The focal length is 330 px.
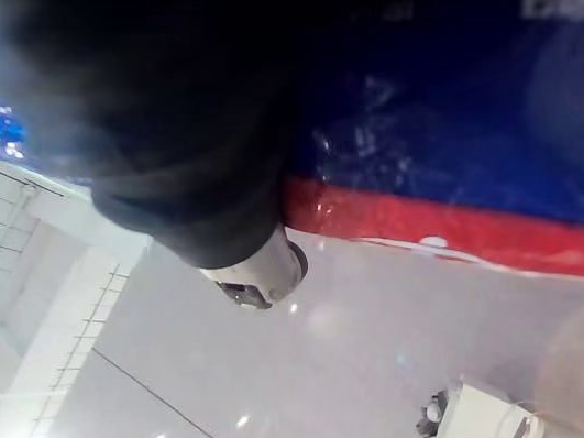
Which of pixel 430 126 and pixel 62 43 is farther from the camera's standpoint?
pixel 430 126

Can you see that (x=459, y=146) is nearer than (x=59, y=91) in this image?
No

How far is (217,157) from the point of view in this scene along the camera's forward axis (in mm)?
66

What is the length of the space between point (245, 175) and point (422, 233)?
49 mm

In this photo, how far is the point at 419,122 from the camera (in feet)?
0.272

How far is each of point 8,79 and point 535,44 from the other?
0.095 meters

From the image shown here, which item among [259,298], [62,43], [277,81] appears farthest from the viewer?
[259,298]

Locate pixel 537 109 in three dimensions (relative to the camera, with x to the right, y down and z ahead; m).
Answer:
(0.053, -0.023, 0.074)

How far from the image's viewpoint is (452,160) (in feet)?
0.276

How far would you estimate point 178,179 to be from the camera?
0.068 meters

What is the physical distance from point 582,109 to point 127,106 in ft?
0.293

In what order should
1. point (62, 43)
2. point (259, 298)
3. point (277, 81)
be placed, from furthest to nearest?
1. point (259, 298)
2. point (277, 81)
3. point (62, 43)

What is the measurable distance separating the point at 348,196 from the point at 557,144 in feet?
0.152

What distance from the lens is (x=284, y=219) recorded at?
0.319 ft

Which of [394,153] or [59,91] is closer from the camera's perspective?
[59,91]

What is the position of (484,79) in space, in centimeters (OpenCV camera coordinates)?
(4.1, -3.0, 7.5)

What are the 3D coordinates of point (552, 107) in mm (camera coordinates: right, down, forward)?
(55, -23, 73)

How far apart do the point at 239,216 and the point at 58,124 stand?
41 millimetres

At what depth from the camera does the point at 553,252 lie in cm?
8.5

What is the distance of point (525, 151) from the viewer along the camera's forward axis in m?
0.079

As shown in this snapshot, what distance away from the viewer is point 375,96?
8.1 centimetres

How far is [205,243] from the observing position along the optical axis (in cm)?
9.0
